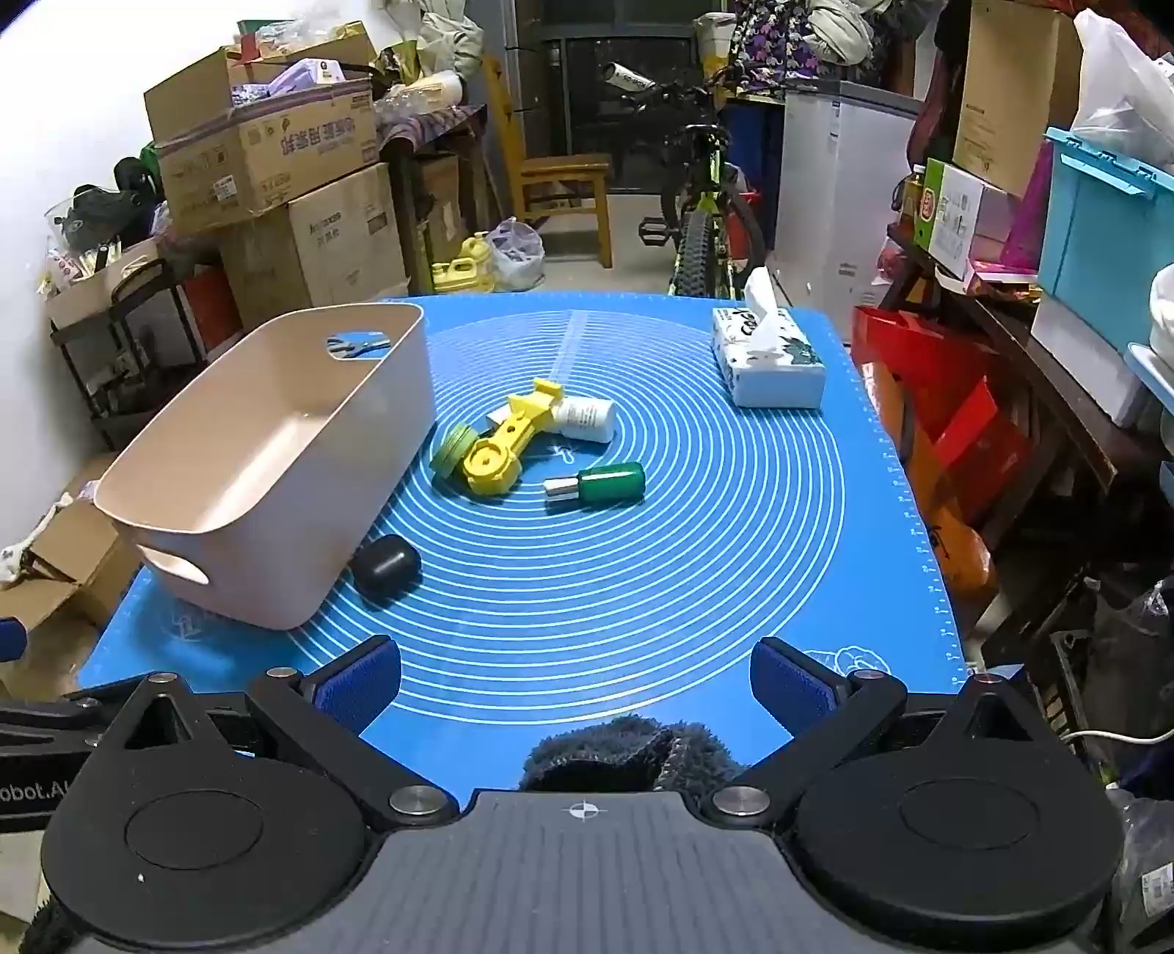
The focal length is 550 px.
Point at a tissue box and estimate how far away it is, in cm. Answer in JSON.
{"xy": [784, 372], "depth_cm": 47.8}
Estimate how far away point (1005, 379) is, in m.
0.83
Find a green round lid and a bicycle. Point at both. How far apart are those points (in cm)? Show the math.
Green round lid: at (458, 442), depth ≈ 42.0 cm
Bicycle: at (695, 153), depth ≈ 101.7 cm
Offset in the image plane ≈ 83.1 cm
Depth offset = 101.7 - 42.0 = 59.7 cm
Total distance = √(offset in the image plane² + depth offset²) = √(83.1² + 59.7²) = 102.3 cm
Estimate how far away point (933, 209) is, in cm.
84.8
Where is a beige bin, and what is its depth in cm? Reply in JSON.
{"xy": [226, 531], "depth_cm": 25.8}
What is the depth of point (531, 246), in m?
1.80
